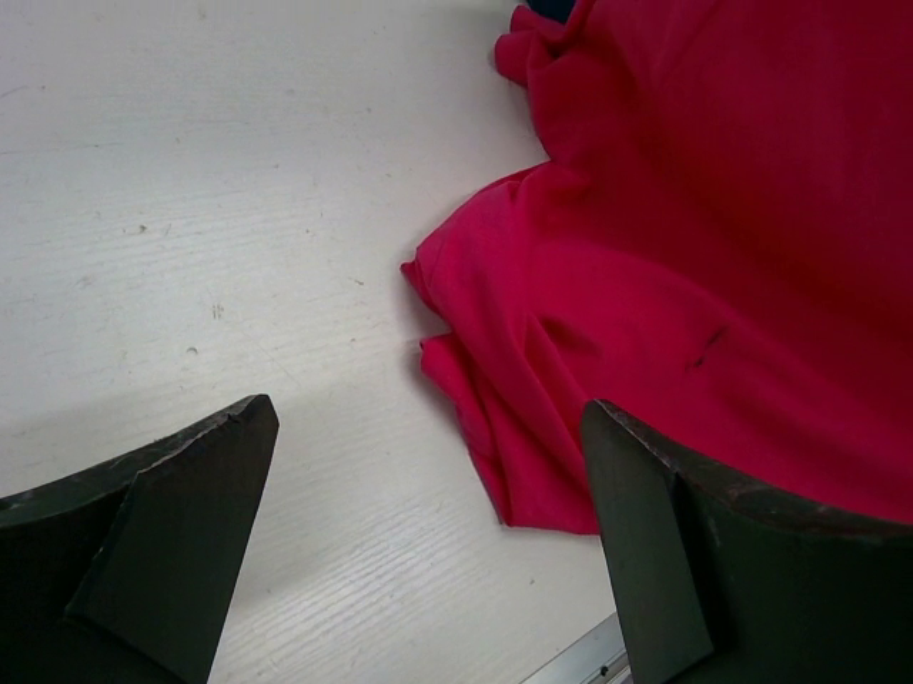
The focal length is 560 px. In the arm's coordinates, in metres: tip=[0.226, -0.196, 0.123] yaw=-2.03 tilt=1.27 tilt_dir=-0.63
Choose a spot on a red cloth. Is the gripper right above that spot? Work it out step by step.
Red cloth: at (702, 264)
Going straight down, the gripper lands at: (315, 462)
Gap right in the picture ≈ 0.193 m
Gap up in the picture ≈ 0.115 m
Picture right, in the arm's axes = (cos(yaw), sin(yaw)) = (cos(-2.03), sin(-2.03)) = (-0.443, -0.896)
Picture up, in the arm's axes = (-sin(yaw), cos(yaw)) = (0.896, -0.443)
Move = gap right × picture right + gap up × picture up = 0.193 × (-0.443, -0.896) + 0.115 × (0.896, -0.443) = (0.018, -0.224) m
New position = tip + move = (0.226, -0.196) + (0.018, -0.224) = (0.244, -0.420) m
Distance to move = √(0.018² + (-0.224)²) = 0.225 m
Lined up (within 0.02 m)? 0.225 ≥ 0.02, so no
